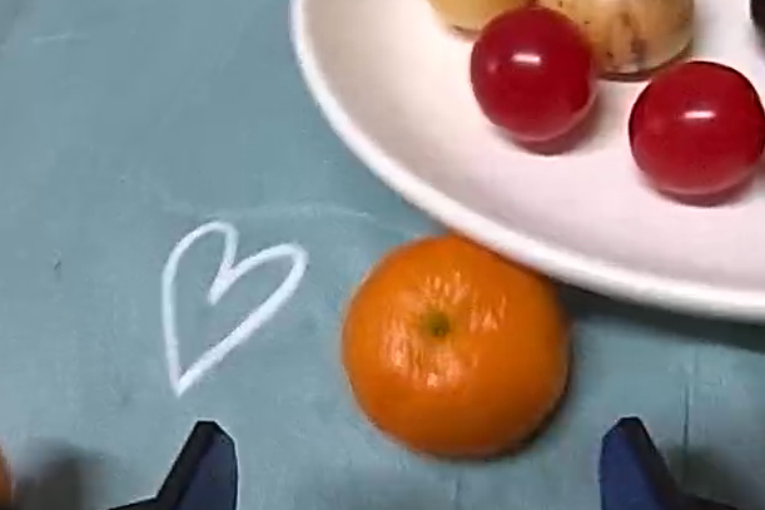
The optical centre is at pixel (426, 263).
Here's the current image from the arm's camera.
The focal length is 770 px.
If the camera's axes are x right, y down, z forward, what are the coordinates of the tangerine relative to the camera, in centimeters?
=> (0.7, 1.9, 13.8)
